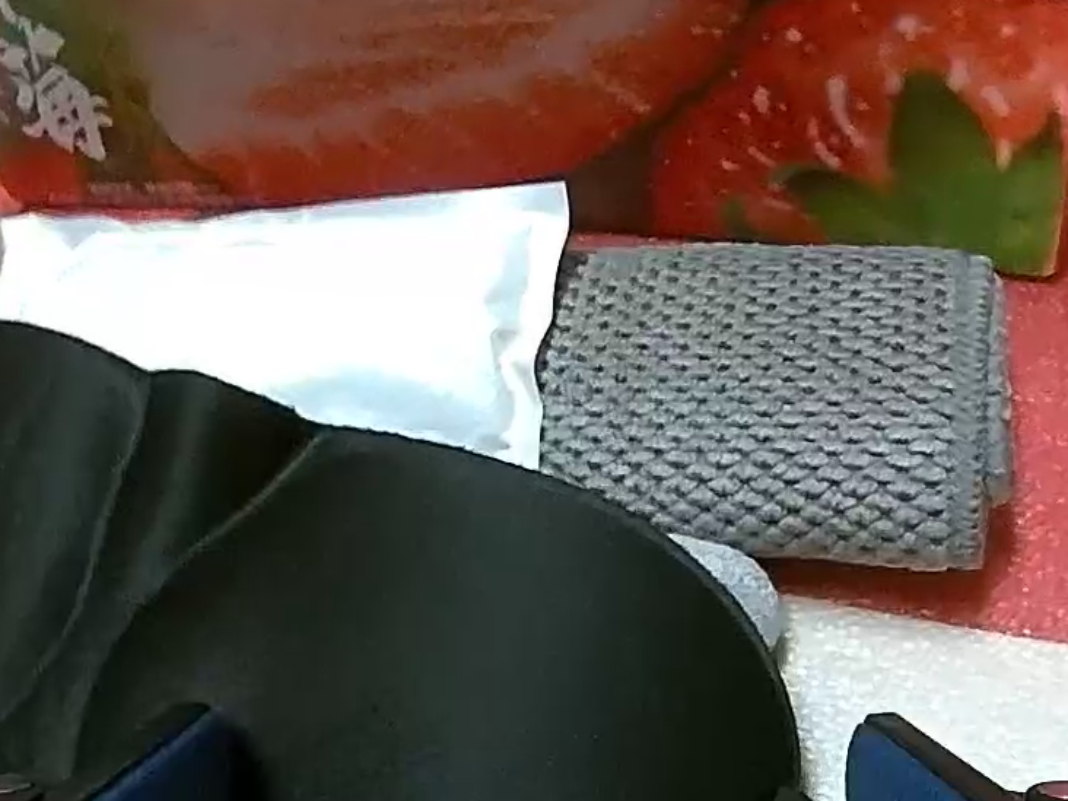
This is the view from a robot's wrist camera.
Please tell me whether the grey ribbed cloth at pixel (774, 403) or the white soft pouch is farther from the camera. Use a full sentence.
Measured from the camera, the farther of the grey ribbed cloth at pixel (774, 403) and the white soft pouch is the white soft pouch.

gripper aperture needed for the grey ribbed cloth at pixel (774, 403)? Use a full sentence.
The width of the grey ribbed cloth at pixel (774, 403) is 0.076 meters.

